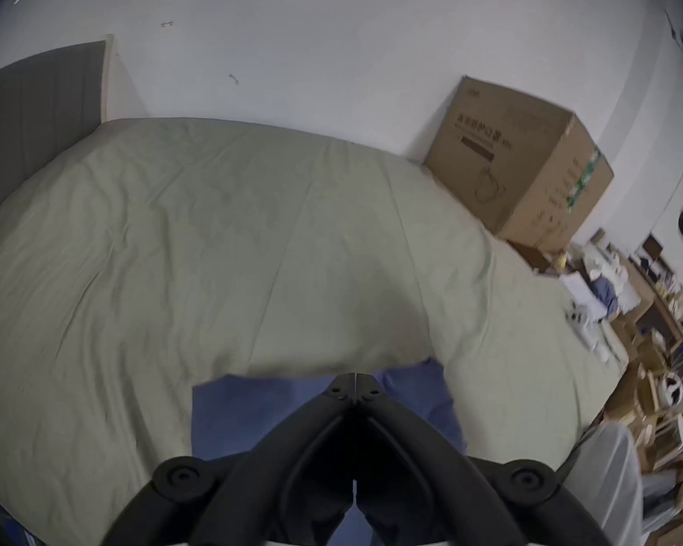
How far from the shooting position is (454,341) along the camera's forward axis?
331 mm

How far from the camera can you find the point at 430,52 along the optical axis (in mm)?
730

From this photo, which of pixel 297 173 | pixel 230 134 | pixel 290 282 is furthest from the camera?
pixel 230 134

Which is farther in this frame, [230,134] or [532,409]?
[230,134]

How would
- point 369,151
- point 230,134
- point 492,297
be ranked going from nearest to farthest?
point 492,297, point 230,134, point 369,151

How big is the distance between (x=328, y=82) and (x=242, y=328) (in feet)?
3.179

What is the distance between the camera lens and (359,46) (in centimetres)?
70.0

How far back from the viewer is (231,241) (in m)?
0.347

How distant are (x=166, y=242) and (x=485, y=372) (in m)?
0.490

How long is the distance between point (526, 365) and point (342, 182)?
576 millimetres

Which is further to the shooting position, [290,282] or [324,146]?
[324,146]

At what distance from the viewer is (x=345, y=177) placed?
0.645m

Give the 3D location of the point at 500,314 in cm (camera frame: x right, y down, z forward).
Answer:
(30.4, 8.1, 41.4)

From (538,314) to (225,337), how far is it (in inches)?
24.19

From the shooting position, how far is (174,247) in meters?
0.304

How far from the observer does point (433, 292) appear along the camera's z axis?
39.9 centimetres

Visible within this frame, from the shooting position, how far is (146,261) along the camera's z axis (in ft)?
0.897

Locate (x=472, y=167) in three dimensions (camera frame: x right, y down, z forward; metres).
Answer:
(0.496, -0.406, 0.821)

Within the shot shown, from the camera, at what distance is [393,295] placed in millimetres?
365

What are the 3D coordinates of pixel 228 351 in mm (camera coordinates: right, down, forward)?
(-116, 80, 236)

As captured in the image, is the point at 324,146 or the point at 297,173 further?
the point at 324,146

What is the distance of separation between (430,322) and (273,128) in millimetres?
872

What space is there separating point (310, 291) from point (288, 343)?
84mm
